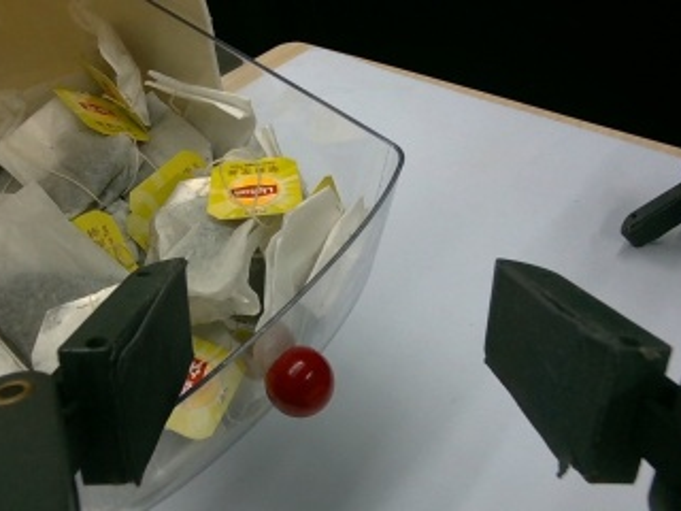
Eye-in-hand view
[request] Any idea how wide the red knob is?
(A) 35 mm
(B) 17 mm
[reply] (B) 17 mm
